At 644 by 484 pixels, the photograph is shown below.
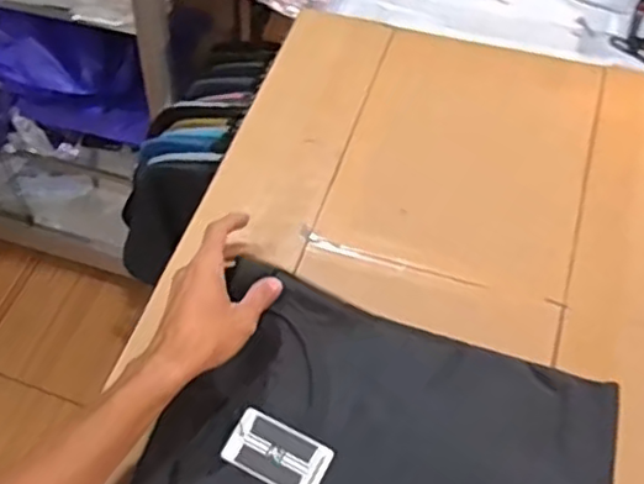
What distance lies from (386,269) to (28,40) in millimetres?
890

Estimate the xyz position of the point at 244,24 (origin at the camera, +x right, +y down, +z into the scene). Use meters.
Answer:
(-0.161, -0.443, 1.528)

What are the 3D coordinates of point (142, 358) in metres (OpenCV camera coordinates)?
(-0.140, 0.091, 0.561)

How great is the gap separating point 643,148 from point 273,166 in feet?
1.30

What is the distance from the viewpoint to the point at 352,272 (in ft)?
2.48

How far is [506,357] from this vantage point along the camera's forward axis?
696 millimetres

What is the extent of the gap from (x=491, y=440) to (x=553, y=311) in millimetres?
150

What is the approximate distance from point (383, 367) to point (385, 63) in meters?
0.42

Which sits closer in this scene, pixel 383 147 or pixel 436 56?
pixel 383 147

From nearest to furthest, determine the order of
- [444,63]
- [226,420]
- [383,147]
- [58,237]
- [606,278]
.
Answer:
[226,420]
[606,278]
[383,147]
[444,63]
[58,237]

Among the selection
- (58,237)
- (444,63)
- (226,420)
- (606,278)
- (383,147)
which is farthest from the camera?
(58,237)

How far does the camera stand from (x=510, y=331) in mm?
722

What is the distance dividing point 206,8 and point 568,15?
2.576ft

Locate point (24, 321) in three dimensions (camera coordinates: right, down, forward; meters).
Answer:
(-0.751, 0.201, 1.783)

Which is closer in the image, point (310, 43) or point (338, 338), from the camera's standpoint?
point (338, 338)

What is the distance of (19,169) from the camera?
73.45 inches

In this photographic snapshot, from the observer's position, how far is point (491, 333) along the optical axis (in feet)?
2.37

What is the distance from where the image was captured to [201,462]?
618 mm

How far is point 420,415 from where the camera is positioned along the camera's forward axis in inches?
26.07

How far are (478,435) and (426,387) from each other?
5.9 centimetres

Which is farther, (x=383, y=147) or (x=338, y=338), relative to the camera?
(x=383, y=147)

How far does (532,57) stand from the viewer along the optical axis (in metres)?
0.98

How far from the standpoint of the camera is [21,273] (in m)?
1.89
